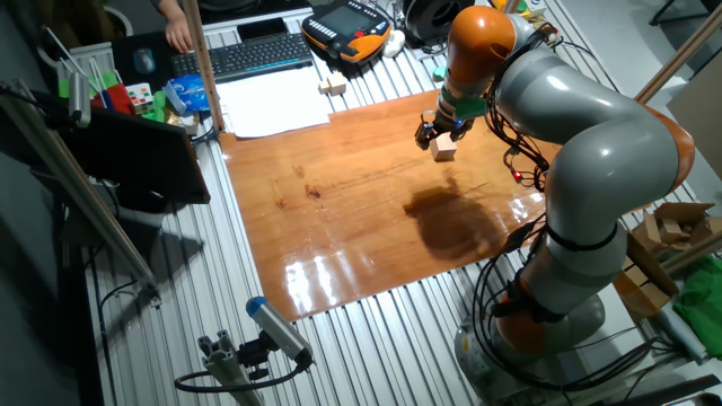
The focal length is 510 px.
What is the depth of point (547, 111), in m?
0.824
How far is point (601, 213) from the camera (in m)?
0.724
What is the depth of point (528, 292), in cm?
92.8
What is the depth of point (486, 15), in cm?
94.9
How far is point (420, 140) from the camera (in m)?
1.267
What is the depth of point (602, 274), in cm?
83.4
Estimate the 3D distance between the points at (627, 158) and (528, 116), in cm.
19.1
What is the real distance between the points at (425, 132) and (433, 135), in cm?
3.4
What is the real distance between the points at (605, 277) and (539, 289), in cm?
11.1
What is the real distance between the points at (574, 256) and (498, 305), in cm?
21.9
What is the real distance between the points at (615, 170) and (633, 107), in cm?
15.0
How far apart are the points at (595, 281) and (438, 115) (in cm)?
54.0
